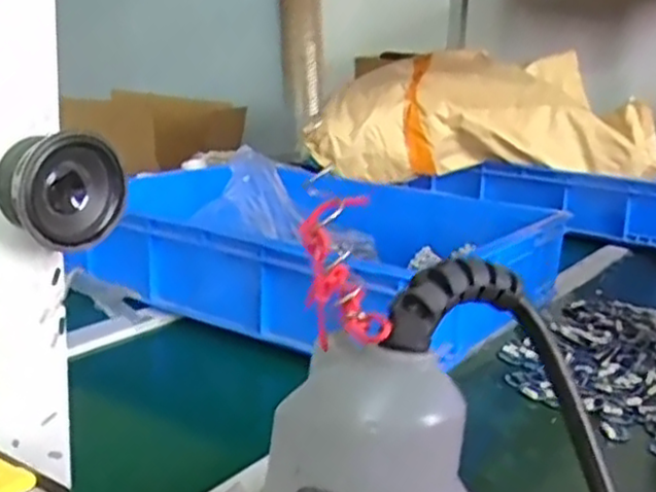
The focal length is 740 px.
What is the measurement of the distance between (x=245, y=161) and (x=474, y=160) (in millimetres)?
553

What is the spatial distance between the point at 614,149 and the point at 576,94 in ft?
0.59

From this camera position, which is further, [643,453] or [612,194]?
[612,194]

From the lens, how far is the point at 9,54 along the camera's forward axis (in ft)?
1.09

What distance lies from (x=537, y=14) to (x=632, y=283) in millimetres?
1466

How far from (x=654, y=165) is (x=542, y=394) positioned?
0.89 m

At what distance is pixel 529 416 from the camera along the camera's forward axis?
70.9 cm

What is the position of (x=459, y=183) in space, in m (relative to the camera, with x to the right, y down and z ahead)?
(0.273, -0.129, 1.526)

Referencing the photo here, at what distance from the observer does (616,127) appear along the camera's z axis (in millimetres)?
1415

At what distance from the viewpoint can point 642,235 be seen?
50.60 inches

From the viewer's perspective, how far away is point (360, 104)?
1470 mm

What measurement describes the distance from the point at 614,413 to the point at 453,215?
49.9 cm

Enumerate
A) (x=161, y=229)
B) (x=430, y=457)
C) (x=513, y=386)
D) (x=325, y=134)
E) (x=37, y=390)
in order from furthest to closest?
(x=325, y=134)
(x=161, y=229)
(x=513, y=386)
(x=37, y=390)
(x=430, y=457)

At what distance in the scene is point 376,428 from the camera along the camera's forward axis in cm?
13.9

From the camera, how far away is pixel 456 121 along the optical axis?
1.41 m

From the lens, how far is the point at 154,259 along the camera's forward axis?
0.91m

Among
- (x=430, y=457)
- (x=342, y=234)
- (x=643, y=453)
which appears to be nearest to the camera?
(x=430, y=457)

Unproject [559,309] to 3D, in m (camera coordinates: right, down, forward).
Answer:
(0.313, 0.086, 0.990)

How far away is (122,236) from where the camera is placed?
0.91 metres

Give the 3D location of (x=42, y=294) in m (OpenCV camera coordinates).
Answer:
(-0.138, 0.024, 0.368)

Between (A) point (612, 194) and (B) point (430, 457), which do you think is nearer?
(B) point (430, 457)

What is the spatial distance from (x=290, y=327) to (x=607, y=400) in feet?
1.10

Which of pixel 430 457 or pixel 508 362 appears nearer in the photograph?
pixel 430 457
